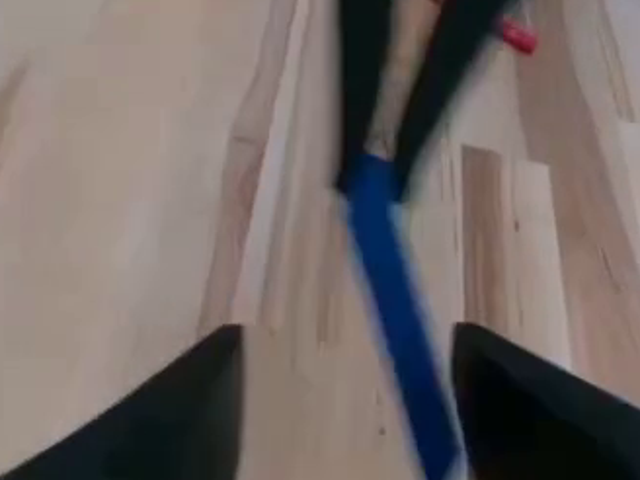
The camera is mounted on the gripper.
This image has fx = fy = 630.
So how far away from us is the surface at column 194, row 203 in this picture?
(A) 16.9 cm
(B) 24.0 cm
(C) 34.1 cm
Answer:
(B) 24.0 cm
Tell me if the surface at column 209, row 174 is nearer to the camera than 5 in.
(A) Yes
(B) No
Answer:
(B) No
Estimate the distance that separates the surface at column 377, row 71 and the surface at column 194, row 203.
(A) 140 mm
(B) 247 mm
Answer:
(A) 140 mm
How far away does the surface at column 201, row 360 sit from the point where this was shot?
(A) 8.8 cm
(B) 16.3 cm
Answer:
(A) 8.8 cm
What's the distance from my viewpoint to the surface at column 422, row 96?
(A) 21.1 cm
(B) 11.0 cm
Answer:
(B) 11.0 cm
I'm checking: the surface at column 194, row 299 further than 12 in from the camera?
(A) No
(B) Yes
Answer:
(A) No
